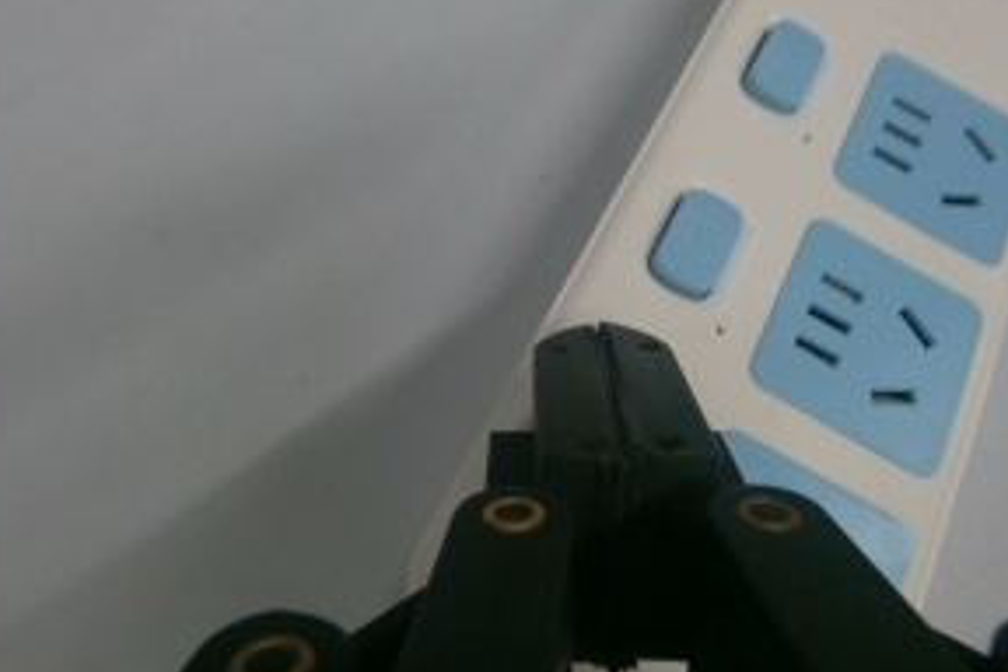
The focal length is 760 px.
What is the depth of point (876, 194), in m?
0.135
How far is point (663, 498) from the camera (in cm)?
7.6
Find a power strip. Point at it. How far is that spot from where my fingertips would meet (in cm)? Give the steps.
Where the fingertips would meet: pixel (590, 393), depth ~ 11.4 cm
Power strip: pixel (810, 246), depth ~ 12.9 cm
Forward = object depth - fingertip depth = 12.9 - 11.4 = 1.5 cm
Right of the fingertips ~ 3.9 cm
Down from the fingertips ~ -2.4 cm
Distance = sqrt(forward**2 + right**2 + down**2) = sqrt(1.5**2 + 3.9**2 + (-2.4)**2) = 4.8 cm
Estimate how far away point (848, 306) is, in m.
0.128
